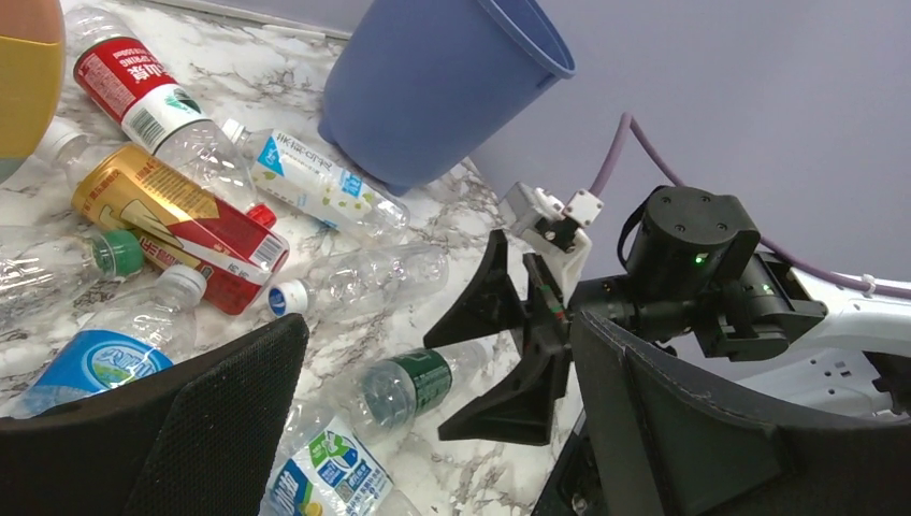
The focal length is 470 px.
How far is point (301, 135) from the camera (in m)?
0.582
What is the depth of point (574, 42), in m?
0.777
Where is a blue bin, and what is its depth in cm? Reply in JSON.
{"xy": [447, 63], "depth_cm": 48.9}
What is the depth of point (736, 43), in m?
0.678
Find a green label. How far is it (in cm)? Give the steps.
Position in the image: (422, 362)
Opposite edges: (414, 352), (439, 404)
Apparent span = √((439 − 414)² + (404 − 352)²) = 58 px
Real span ≈ 5.5 cm
Distance from the camera = focal length × real span / apparent span = 470 × 5.5 / 58 = 44.6 cm
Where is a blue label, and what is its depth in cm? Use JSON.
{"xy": [105, 359], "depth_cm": 26.2}
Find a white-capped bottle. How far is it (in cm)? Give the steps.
Position in the image: (295, 172)
Opposite edges: (297, 208), (326, 158)
Apparent span = √((326 − 297)² + (208 − 158)²) = 58 px
Real span ≈ 6.0 cm
Distance from the camera = focal length × real span / apparent span = 470 × 6.0 / 58 = 48.6 cm
